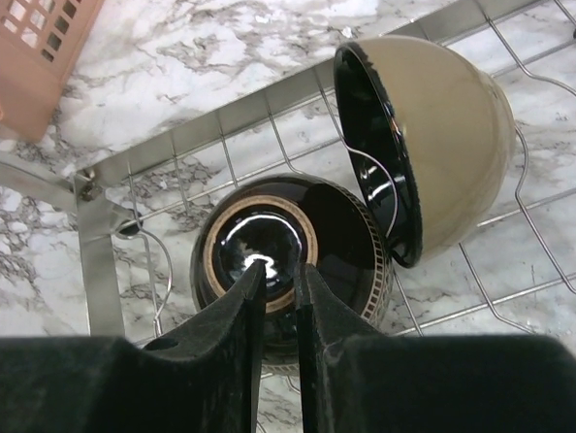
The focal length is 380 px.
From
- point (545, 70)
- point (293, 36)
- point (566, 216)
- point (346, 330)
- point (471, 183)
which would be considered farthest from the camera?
point (293, 36)

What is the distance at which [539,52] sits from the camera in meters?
0.273

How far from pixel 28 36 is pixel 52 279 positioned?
0.233 metres

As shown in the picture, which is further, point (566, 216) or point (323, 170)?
point (323, 170)

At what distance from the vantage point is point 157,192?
0.333 metres

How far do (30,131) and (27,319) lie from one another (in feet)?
0.605

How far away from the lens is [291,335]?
0.528ft

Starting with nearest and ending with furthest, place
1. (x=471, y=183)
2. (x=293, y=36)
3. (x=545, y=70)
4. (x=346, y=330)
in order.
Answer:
(x=346, y=330) < (x=471, y=183) < (x=545, y=70) < (x=293, y=36)

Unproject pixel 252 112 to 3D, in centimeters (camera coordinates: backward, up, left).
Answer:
(-31.0, 8.4, 2.8)

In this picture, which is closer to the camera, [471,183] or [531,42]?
[471,183]

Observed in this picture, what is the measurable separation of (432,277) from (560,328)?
0.076 meters

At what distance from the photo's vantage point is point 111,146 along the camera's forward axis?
365 millimetres

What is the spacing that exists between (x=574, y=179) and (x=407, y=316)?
5.51 inches

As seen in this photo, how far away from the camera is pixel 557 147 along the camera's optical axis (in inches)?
9.82

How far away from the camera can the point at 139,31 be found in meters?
0.404

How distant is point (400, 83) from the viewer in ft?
0.456

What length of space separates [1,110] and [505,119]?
411 millimetres

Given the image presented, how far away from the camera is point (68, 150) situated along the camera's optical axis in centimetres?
38.0

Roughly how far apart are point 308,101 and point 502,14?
0.164m

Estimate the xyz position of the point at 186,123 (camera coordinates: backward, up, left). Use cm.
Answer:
(-30.4, 7.3, 8.0)

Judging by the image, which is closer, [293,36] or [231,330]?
[231,330]

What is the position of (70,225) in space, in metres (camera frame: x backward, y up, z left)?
(-0.349, -0.008, 0.198)

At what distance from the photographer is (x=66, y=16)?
0.403 meters
